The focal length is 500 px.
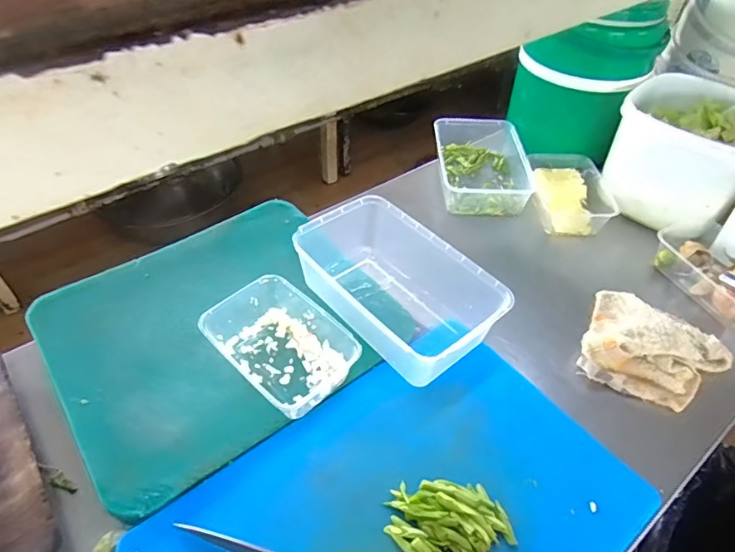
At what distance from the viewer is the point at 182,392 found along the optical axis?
572 mm

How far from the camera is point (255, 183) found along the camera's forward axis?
227.0cm

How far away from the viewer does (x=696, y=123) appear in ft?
2.649

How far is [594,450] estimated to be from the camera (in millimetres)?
534

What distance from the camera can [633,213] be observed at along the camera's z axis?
83.2 centimetres

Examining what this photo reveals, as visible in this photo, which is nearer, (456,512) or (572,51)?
(456,512)

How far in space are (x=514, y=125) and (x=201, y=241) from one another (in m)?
0.596

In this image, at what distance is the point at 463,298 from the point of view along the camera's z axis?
0.645 m

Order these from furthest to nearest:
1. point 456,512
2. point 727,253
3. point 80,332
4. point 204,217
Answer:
point 204,217 > point 727,253 > point 80,332 > point 456,512

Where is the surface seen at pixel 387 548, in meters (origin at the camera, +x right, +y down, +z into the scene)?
(0.018, 0.249, 0.460)

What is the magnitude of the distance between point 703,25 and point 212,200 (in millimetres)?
1681

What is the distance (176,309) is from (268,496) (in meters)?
0.286

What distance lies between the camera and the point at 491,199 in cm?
83.9

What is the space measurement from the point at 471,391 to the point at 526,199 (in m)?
0.378

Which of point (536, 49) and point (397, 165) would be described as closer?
point (536, 49)

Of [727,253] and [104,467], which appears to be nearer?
[104,467]

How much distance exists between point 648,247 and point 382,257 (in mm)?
418

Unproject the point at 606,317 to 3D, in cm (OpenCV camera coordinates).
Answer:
(31.8, 5.6, 66.8)

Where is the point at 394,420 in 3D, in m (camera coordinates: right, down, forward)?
(0.030, 0.162, 0.562)

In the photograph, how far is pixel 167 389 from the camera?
22.56 inches

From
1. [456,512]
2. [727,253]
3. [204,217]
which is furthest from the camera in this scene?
[204,217]

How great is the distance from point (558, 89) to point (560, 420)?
0.566 metres

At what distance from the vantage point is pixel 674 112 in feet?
2.777
